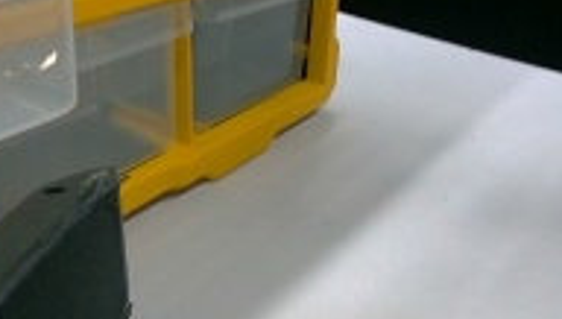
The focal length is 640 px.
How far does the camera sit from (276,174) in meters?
0.38

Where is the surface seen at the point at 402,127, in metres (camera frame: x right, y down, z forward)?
(0.085, -0.022, 0.438)

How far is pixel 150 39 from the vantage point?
0.29 meters

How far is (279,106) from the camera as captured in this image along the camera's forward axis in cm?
40.3

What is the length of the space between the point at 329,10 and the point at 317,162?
10.0 centimetres

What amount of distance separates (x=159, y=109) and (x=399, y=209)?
0.14 m

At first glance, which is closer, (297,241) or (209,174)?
(297,241)

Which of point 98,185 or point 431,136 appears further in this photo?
point 431,136

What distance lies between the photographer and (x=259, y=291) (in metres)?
0.29

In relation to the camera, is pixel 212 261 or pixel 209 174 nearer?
pixel 212 261

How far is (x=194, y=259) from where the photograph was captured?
30.7 centimetres

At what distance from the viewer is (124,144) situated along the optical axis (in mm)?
321

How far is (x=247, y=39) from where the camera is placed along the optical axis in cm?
37.0

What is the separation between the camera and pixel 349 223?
338 mm

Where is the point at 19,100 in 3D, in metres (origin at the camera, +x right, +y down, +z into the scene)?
(-0.062, -0.014, 0.155)

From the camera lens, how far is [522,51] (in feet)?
3.83

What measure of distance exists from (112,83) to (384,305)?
0.16m

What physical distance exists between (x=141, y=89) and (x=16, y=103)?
0.16 meters

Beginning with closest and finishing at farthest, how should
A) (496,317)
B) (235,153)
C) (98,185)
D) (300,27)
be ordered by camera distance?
(98,185) → (496,317) → (235,153) → (300,27)

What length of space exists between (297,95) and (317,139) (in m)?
0.03

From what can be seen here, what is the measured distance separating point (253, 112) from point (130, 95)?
0.10 meters

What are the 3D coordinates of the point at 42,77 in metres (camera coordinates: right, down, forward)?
(-0.058, -0.020, 0.159)

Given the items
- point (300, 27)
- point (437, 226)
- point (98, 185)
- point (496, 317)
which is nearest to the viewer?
point (98, 185)
